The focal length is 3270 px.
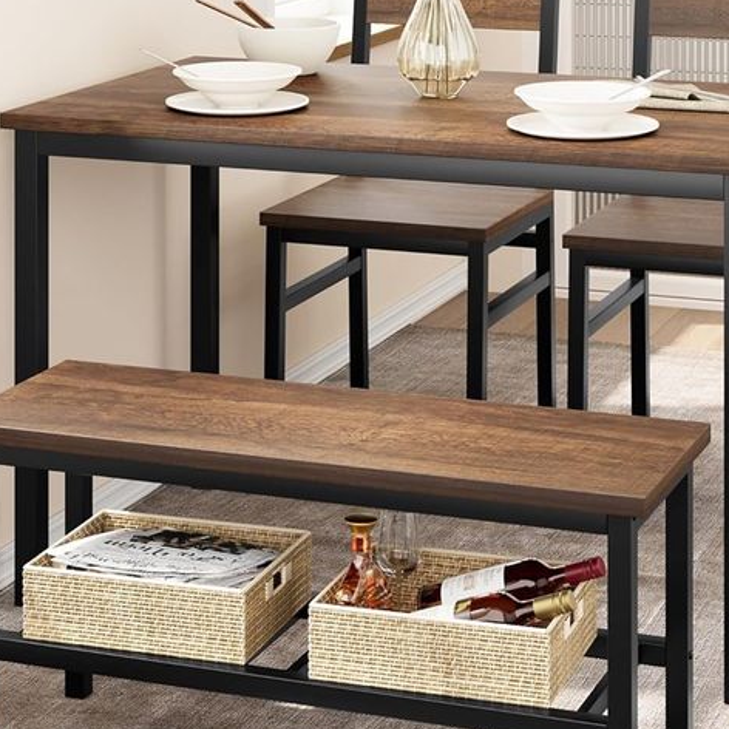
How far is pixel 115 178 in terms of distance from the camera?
235 inches

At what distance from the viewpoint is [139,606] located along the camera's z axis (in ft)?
14.2

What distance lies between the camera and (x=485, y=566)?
4510 millimetres

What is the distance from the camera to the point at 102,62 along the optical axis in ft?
19.3

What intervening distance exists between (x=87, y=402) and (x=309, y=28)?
5.13 feet

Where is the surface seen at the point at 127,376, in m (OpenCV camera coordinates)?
(-0.34, 0.02, 4.72)

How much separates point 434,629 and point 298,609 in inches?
18.3

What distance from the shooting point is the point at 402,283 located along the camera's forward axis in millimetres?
8333

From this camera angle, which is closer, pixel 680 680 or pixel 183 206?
pixel 680 680

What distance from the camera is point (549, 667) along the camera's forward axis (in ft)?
13.2

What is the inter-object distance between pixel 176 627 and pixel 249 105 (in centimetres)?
122

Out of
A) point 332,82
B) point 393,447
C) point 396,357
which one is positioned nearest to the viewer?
point 393,447

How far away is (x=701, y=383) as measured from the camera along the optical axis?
745 cm

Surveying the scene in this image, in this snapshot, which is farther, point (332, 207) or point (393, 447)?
point (332, 207)

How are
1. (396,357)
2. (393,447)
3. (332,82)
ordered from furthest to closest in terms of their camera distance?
(396,357), (332,82), (393,447)

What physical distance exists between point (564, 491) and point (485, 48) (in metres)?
4.88

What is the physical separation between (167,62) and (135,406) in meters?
1.28

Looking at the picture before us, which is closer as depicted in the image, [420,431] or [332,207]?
[420,431]

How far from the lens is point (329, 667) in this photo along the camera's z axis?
4197 millimetres

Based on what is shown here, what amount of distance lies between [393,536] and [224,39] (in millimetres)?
2348

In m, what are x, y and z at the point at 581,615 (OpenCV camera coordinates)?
(0.28, 0.33, 4.26)

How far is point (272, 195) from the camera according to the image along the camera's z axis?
23.2 feet

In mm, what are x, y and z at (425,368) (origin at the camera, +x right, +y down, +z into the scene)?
(144, 9, 7710)
